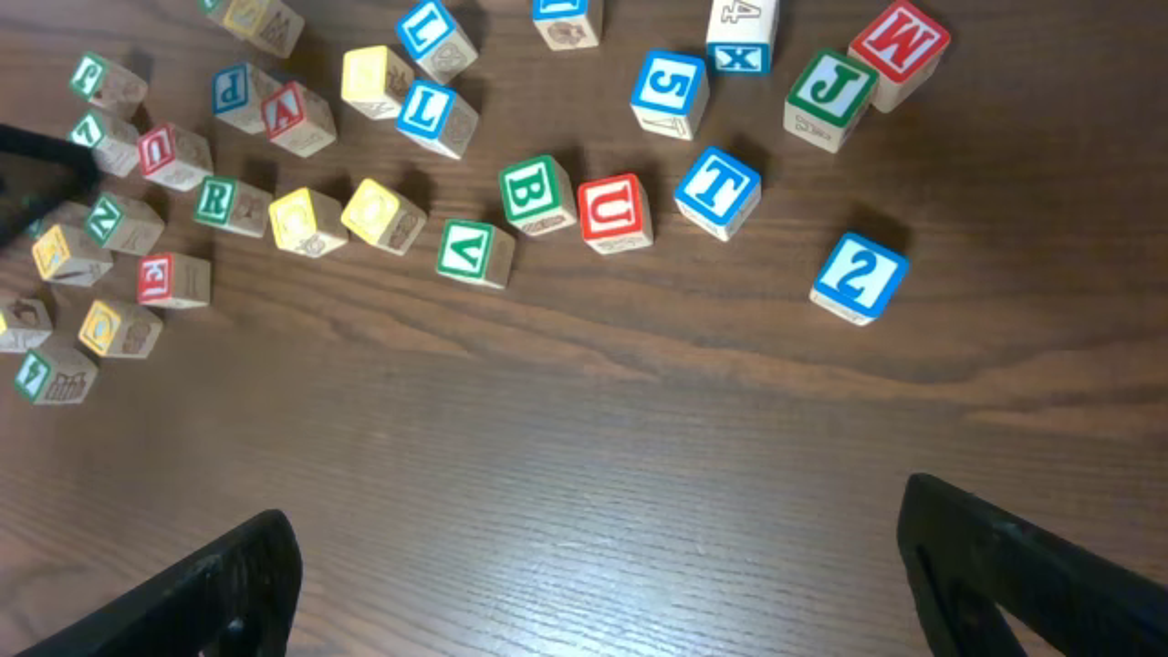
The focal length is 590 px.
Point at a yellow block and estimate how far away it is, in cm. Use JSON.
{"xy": [375, 203], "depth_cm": 33.2}
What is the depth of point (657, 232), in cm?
31.3
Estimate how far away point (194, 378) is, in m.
0.399
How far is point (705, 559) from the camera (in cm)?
28.8
